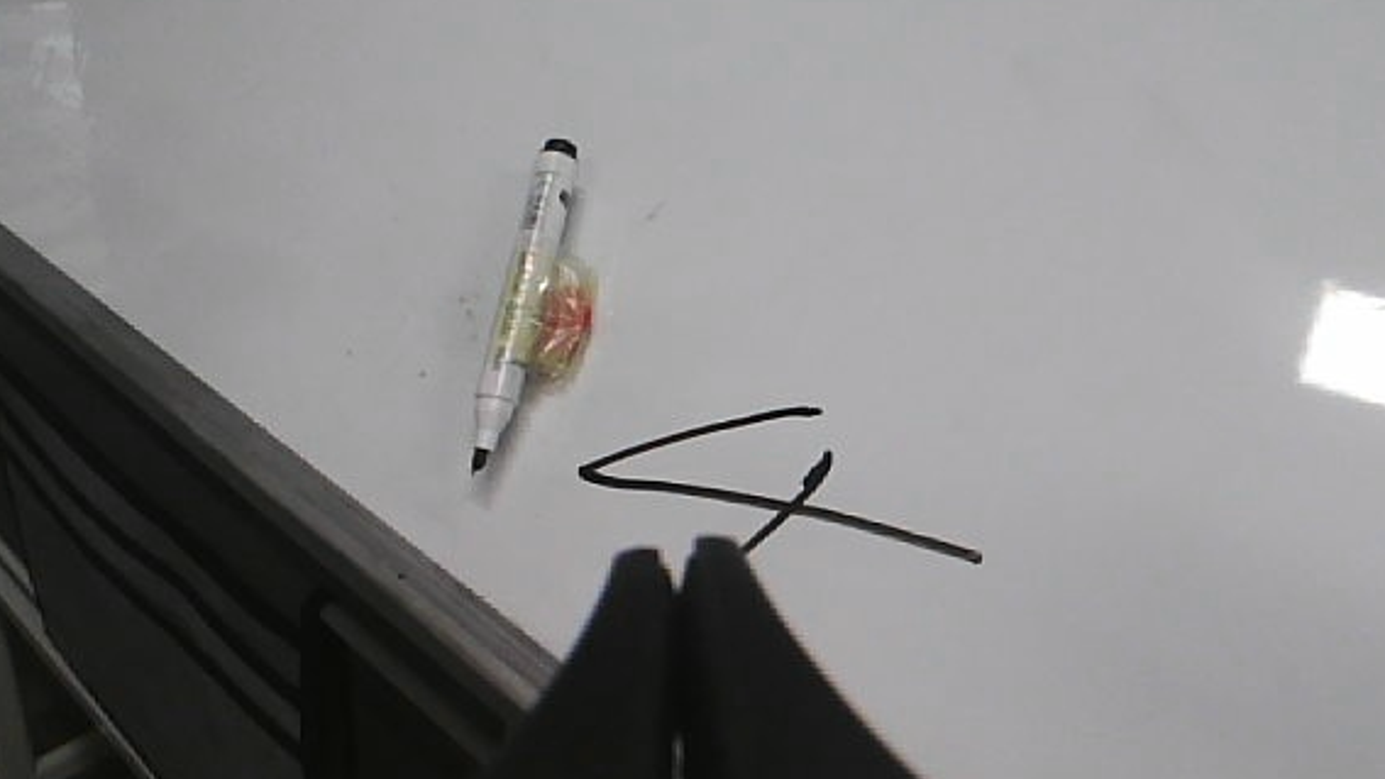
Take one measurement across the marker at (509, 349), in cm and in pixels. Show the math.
Physical span ≈ 13.3 cm
Opposite edges: (479, 469), (564, 140)
Span in the image = √((564 − 479)² + (469 − 140)²) = 340 px
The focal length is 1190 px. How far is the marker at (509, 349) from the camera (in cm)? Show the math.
Depth = focal length × physical span ÷ span in the image = 1190 × 13.3 ÷ 340 = 46.5 cm
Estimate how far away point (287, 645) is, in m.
0.606
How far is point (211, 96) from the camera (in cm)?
60.2
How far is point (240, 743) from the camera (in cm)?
69.1
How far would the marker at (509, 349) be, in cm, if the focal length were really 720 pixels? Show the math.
Depth = focal length × physical span ÷ span in the image = 720 × 13.3 ÷ 340 = 28.2 cm
